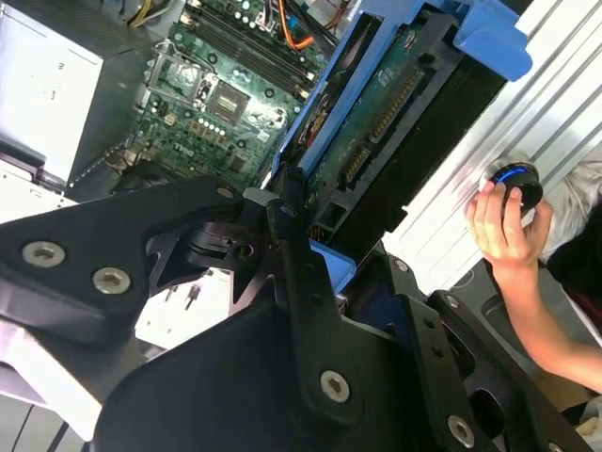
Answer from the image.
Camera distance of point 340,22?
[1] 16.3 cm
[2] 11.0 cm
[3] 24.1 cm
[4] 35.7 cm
4
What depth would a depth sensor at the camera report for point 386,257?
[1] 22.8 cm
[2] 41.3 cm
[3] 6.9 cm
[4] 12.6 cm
4
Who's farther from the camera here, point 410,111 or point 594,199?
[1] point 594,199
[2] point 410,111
1
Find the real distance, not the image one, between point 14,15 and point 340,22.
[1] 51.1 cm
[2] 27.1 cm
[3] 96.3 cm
2
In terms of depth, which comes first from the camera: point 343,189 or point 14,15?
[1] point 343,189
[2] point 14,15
1
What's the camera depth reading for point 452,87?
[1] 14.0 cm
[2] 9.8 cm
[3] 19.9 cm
2
